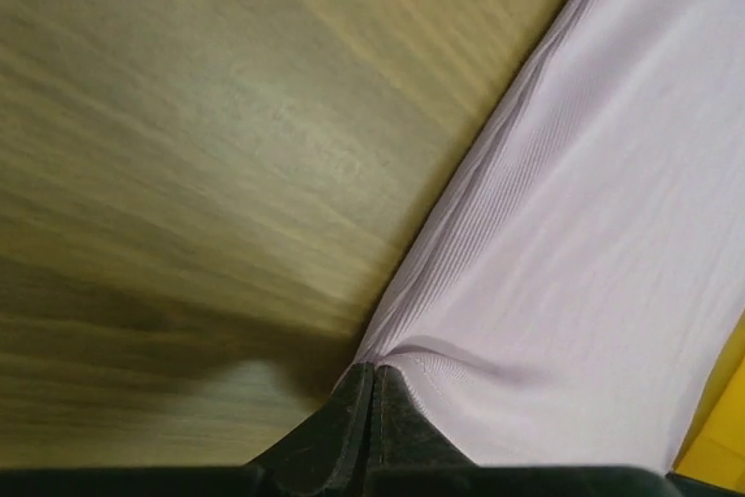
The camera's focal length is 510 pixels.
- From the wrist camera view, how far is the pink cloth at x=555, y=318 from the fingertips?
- 123 millimetres
